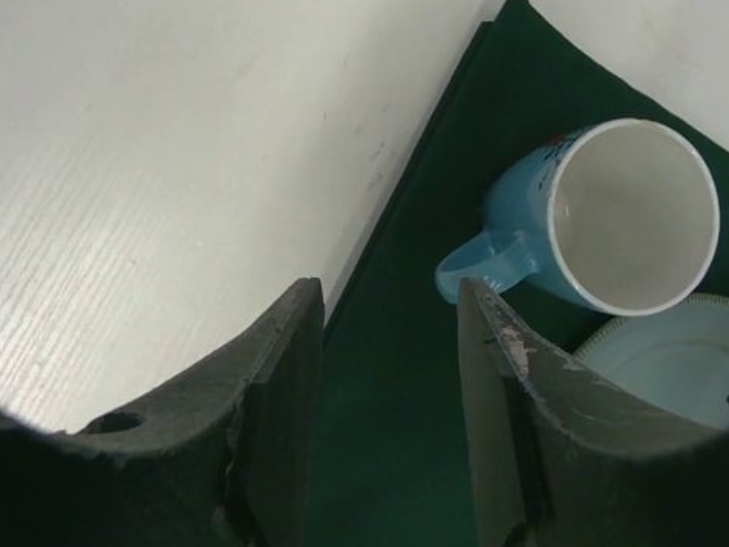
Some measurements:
<question>The mug near x=601, y=210 sits toward which compass direction, west or east, if this photo was taken with the camera level and looking north?
a: west
b: east</question>
<answer>b</answer>
<question>Suppose a half-photo thumbnail must exclude the mug near x=601, y=210. Which half, left or right, should it show?
a: left
b: right</question>
<answer>a</answer>
